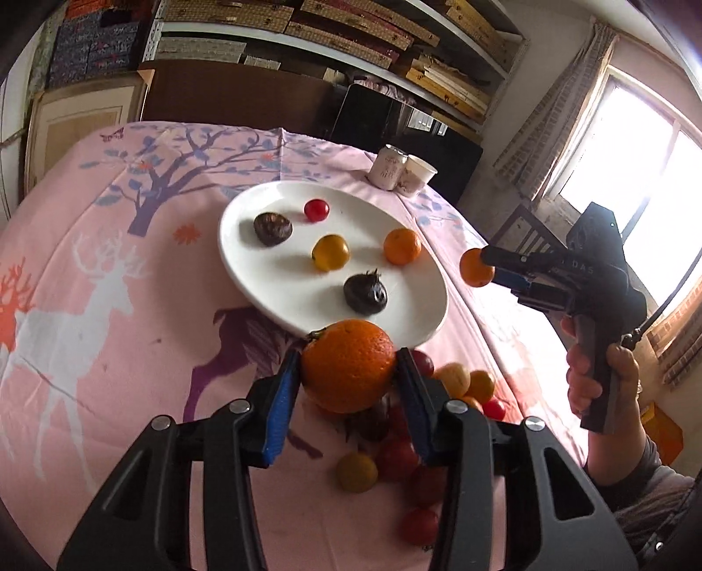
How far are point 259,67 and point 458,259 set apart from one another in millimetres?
1092

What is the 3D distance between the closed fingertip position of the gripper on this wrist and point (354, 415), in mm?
63

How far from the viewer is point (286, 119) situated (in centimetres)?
101.0

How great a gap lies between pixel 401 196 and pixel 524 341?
1.271ft

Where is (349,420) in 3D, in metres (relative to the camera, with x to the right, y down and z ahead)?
(0.002, 0.098, 0.185)

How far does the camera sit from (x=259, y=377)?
0.182 metres

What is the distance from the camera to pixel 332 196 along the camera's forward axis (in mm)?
365

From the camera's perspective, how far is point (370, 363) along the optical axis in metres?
0.110

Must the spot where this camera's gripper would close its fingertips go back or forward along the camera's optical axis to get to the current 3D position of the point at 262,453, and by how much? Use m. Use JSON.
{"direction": "back", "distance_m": 0.069}

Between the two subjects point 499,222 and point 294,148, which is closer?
point 294,148

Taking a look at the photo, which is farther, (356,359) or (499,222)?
(499,222)

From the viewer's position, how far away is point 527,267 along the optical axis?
194 millimetres

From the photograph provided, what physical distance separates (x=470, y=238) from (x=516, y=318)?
8.16 inches

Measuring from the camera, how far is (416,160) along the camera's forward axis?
549 millimetres

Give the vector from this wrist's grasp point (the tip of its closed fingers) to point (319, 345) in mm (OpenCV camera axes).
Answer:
(-12, -11, -17)

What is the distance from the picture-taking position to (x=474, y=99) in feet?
3.911

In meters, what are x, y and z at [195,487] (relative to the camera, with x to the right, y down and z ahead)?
(-0.090, 0.118, 0.109)

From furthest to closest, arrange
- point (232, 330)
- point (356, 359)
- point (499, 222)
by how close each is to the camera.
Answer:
point (499, 222) → point (232, 330) → point (356, 359)

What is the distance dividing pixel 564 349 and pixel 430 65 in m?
1.437

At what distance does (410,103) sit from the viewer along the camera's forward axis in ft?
4.106

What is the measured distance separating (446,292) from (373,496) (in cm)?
22.4

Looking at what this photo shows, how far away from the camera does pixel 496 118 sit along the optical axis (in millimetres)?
1323

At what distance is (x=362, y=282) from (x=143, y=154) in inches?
16.62

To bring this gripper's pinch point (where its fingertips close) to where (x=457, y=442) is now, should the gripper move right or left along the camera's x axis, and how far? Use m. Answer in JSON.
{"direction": "right", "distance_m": 0.031}

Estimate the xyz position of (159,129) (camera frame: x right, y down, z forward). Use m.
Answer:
(-0.384, -0.325, 0.378)

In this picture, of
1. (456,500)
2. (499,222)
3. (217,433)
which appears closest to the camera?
(456,500)
